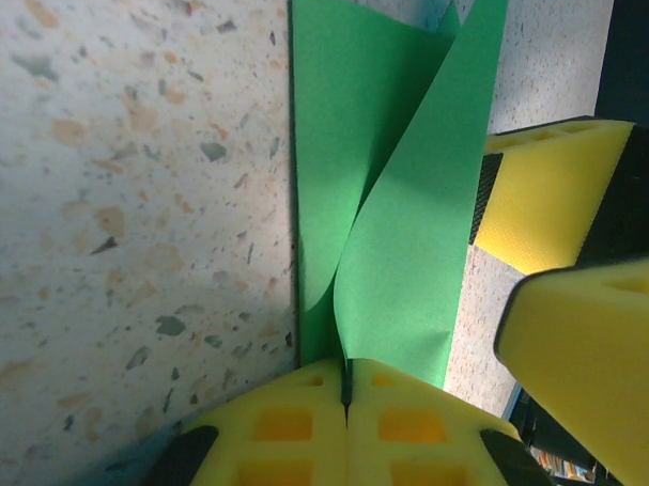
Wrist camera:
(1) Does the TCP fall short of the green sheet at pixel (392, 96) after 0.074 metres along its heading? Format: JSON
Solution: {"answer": false}
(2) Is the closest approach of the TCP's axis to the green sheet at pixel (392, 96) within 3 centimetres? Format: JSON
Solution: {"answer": false}
